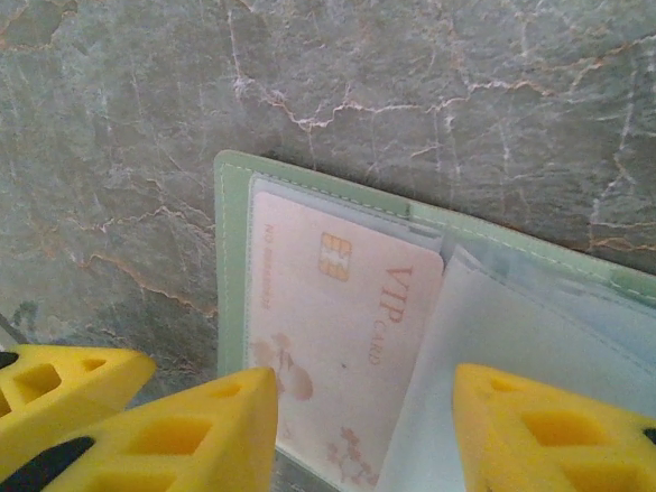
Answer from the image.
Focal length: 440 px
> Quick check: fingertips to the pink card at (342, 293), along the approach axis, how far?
0.024m
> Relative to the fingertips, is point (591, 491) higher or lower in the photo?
lower
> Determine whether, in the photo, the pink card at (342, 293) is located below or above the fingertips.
above
